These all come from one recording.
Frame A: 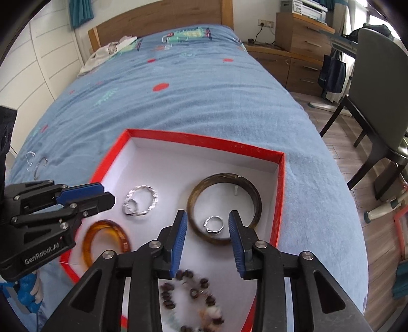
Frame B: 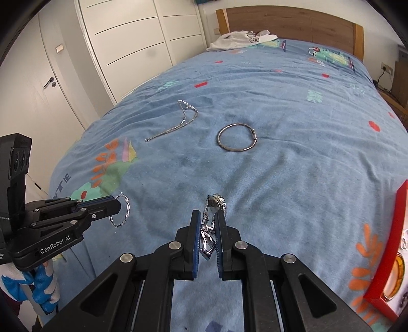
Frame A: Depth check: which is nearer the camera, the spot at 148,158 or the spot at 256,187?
The spot at 256,187, it seems.
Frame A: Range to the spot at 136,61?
It's about 59.7 centimetres away.
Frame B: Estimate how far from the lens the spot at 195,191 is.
The depth is 21.8 centimetres.
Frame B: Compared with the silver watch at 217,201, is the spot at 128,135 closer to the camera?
No.
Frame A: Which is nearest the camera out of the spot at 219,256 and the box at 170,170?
Closer: the spot at 219,256
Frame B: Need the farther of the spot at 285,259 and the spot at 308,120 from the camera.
That's the spot at 308,120.
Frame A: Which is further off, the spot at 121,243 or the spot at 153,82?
The spot at 153,82 is further.
